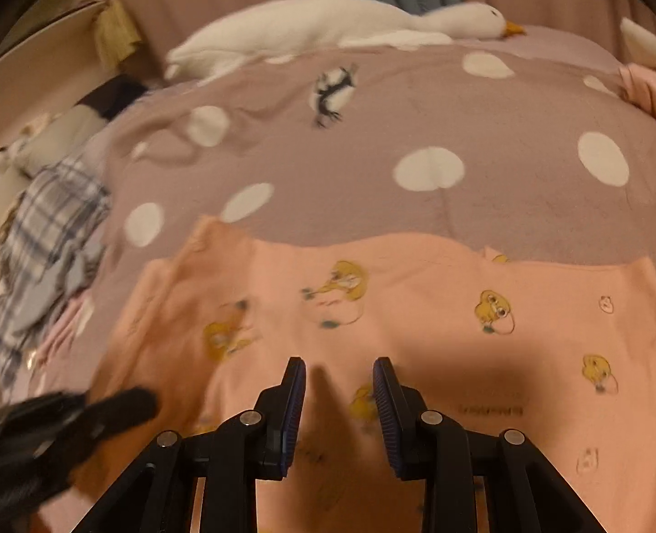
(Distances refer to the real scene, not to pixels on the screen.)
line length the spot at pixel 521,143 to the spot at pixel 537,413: 240 millimetres.
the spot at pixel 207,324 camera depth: 171 millimetres.
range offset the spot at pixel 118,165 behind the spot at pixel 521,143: 214 millimetres.
